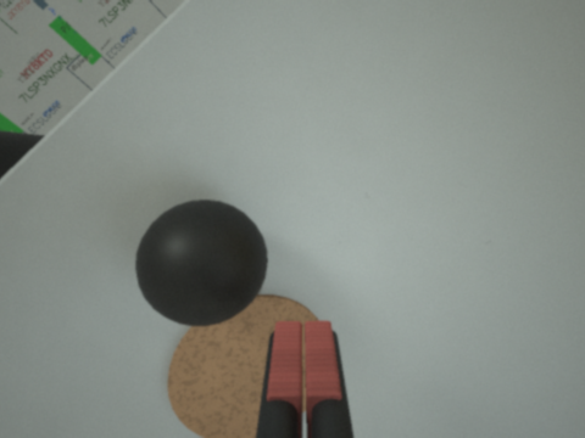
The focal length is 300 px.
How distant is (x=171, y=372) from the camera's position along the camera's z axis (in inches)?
6.84

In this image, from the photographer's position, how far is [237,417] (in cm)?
19.1

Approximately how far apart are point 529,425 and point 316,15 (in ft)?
1.32

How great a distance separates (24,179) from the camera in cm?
14.1

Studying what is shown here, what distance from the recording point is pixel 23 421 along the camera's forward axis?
16.2cm

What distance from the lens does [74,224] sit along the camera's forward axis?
0.492 ft

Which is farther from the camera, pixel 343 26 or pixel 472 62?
pixel 472 62

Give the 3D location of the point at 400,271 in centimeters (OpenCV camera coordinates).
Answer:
(7.5, 3.7, 20.8)

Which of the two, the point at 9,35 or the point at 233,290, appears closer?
the point at 233,290

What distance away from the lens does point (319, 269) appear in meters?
0.19

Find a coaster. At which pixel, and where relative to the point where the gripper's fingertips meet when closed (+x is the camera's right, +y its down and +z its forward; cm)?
[229, 369], offset (-4.1, 4.5, 7.7)

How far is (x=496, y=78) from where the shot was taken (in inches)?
7.79

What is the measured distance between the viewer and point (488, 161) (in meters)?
0.21

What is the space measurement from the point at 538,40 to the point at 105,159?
27.8 centimetres

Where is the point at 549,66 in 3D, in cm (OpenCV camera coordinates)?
(18.2, -10.8, 20.8)

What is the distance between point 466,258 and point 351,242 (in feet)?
0.32

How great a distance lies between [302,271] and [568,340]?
0.28m

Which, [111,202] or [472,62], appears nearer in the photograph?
[111,202]

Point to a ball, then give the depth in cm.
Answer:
(201, 263), 11.4 cm
